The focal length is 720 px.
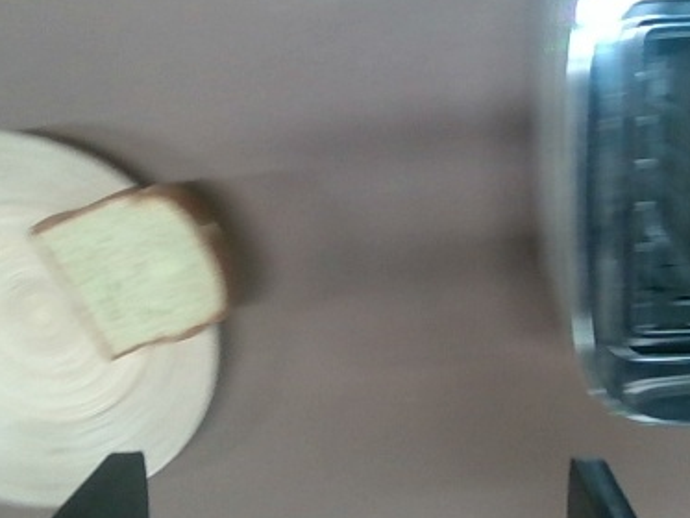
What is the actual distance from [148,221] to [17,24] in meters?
0.181

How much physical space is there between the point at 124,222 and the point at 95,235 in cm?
3.1

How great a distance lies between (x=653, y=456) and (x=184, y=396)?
369mm

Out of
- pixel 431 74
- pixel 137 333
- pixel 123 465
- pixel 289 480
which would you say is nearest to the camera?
pixel 123 465

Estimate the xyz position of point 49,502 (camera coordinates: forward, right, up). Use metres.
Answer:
(0.613, -0.237, -0.196)

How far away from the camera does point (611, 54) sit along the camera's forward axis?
29.9 centimetres

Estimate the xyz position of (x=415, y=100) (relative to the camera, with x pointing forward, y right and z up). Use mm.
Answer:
(496, 50, 111)

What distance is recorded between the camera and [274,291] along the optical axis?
56.2 cm

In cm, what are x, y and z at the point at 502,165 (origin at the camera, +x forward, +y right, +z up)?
(50.0, 11.2, 6.7)

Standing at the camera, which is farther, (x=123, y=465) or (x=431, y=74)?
(x=431, y=74)

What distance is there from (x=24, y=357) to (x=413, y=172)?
350 mm

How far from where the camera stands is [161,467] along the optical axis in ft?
1.901

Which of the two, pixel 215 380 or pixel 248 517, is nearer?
pixel 215 380

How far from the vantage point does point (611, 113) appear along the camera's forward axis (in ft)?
1.008

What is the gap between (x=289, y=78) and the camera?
1.663 ft

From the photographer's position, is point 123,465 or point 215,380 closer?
point 123,465

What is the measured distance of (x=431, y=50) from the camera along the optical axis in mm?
483

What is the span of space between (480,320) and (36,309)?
1.149 ft

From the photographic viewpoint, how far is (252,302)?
56.8 centimetres

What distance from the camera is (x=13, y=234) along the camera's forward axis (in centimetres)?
57.1

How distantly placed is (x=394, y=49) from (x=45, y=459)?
43.3 cm

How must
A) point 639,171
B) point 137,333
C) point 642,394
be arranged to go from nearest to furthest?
point 639,171, point 642,394, point 137,333

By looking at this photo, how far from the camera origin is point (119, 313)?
0.543 metres
